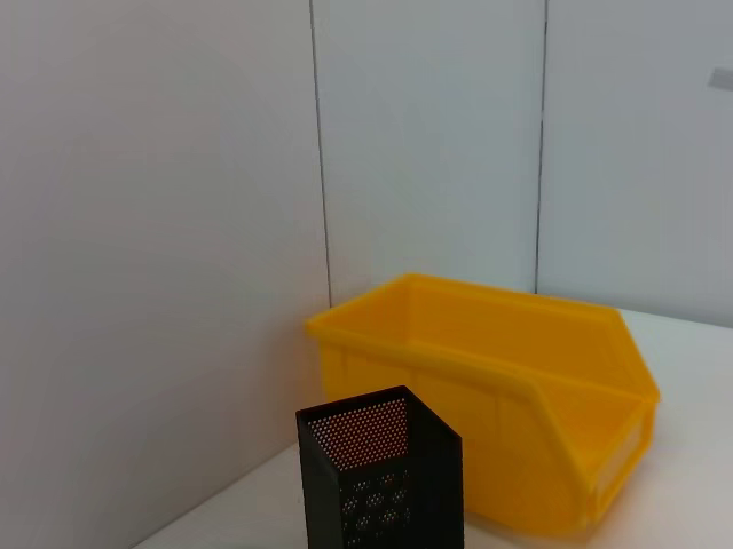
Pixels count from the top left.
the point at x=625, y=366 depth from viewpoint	0.508 m
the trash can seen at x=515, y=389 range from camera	0.418 m
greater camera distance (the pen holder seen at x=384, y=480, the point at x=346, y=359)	the point at x=346, y=359
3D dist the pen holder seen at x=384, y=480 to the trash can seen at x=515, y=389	0.106 m
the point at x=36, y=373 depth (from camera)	0.398 m
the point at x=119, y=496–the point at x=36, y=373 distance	0.109 m
